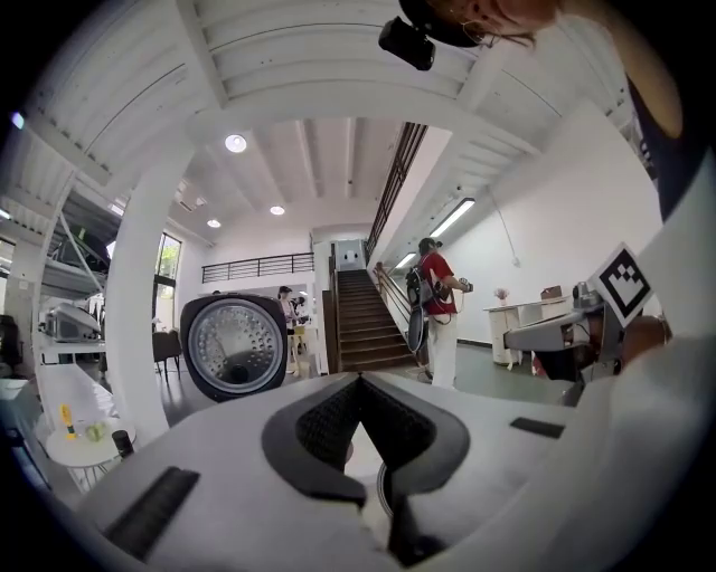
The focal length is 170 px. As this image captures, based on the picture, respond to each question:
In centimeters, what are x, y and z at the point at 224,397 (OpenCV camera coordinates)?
(-32.3, 26.8, 29.7)

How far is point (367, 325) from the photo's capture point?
10.900ft

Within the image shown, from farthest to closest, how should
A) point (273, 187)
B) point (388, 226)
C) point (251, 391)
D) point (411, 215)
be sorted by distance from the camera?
point (273, 187) → point (388, 226) → point (411, 215) → point (251, 391)

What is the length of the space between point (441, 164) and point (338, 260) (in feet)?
17.08

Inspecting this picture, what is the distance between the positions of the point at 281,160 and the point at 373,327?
17.993 ft

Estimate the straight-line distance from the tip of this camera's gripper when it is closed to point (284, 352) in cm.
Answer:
35.6

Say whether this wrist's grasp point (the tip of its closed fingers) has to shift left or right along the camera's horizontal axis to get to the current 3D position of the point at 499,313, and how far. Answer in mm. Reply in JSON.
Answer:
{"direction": "right", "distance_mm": 1741}

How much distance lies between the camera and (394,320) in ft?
11.31

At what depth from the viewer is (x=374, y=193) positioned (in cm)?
630.3

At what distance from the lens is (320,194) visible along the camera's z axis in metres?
6.22

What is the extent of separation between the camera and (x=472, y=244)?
8.420 ft

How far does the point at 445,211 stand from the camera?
2699 millimetres

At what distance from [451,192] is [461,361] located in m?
2.60

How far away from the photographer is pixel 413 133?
1.89 m

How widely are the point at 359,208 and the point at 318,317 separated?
543.9cm

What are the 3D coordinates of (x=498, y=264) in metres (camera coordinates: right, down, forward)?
(2.085, -0.330, 2.069)

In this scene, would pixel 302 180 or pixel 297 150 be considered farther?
pixel 302 180

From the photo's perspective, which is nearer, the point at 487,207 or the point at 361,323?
the point at 487,207

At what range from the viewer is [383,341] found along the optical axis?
2903 mm

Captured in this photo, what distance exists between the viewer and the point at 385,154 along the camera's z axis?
4502mm

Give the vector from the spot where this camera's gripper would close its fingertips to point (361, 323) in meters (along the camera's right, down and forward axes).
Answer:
(0.069, 0.714, 3.300)

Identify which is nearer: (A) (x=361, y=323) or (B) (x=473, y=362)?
(B) (x=473, y=362)

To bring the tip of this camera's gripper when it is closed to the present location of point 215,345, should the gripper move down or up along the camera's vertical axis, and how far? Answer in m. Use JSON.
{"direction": "down", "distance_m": 0.090}

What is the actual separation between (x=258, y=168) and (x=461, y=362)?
6842 mm

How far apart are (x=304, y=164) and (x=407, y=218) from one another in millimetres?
4289

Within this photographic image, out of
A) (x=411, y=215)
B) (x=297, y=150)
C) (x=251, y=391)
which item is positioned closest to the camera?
(x=251, y=391)

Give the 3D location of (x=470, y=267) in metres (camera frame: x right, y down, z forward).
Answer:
(2.029, -0.341, 2.706)
